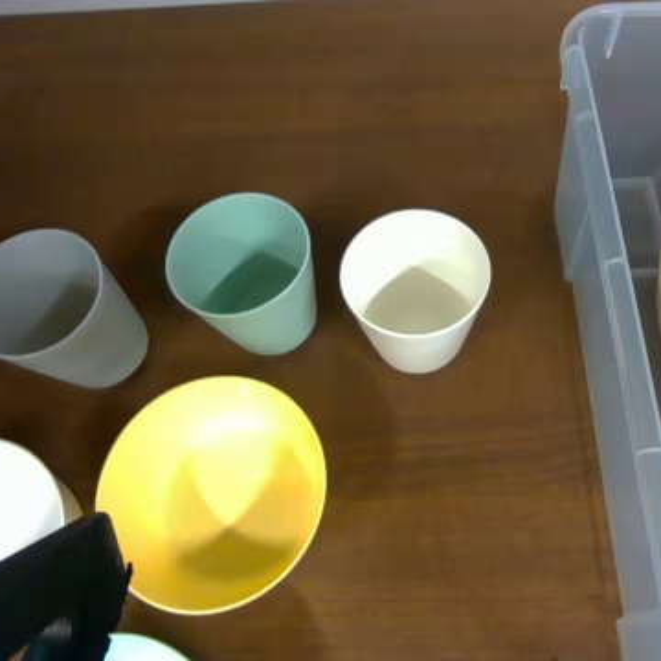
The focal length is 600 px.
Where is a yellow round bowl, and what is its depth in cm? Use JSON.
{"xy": [213, 474], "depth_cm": 35.0}
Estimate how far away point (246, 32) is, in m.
0.505
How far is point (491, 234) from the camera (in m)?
0.415
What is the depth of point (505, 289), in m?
0.398
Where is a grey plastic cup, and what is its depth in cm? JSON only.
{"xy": [50, 320], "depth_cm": 36.0}
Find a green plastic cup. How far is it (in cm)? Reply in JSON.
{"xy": [237, 254], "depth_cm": 36.8}
